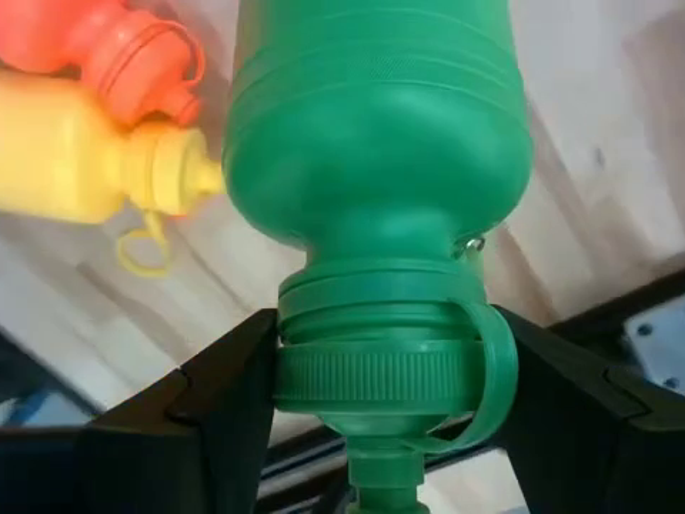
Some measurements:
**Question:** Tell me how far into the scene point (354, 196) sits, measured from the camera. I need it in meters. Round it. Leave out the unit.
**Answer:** 0.09

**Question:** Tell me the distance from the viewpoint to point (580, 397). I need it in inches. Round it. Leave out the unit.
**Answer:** 3

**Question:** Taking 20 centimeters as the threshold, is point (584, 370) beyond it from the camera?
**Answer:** No

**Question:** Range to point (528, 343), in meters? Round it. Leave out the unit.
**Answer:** 0.08

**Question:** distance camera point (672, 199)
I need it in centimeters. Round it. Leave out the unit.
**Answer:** 27

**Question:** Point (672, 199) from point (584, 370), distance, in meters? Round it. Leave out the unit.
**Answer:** 0.26

